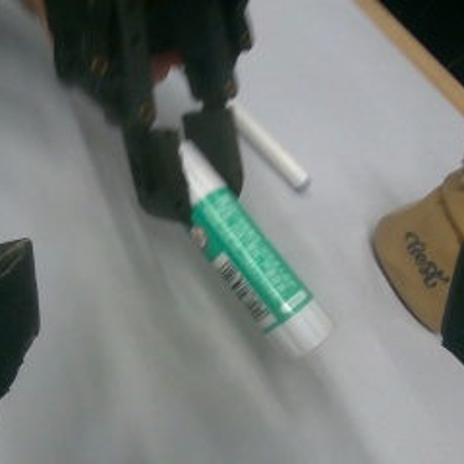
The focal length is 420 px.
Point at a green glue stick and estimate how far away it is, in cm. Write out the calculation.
Location: (294, 323)
Endpoints: (190, 189), (314, 347)
Size in the image = sqrt((314 - 190)^2 + (347 - 189)^2) = 201 px
Actual size: about 7.6 cm
Depth = focal length * actual size / size in the image = 420 * 7.6 / 201 = 15.9 cm
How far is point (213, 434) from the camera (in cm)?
17.9
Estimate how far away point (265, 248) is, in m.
0.16
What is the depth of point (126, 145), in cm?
16.4
